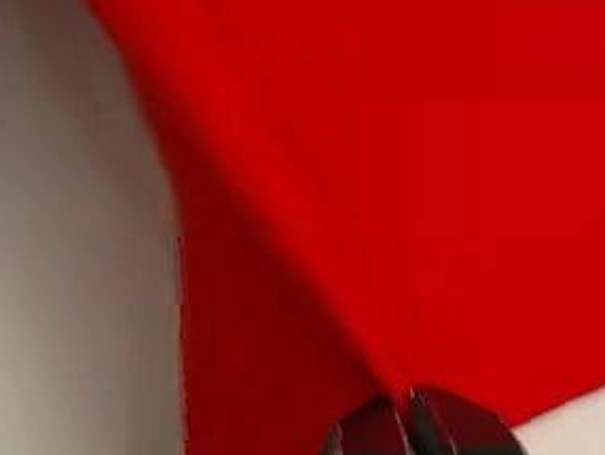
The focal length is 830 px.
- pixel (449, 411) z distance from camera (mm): 79
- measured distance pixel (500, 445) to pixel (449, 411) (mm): 9
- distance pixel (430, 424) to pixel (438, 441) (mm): 4
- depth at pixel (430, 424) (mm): 77
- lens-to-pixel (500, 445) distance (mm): 71
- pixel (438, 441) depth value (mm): 73
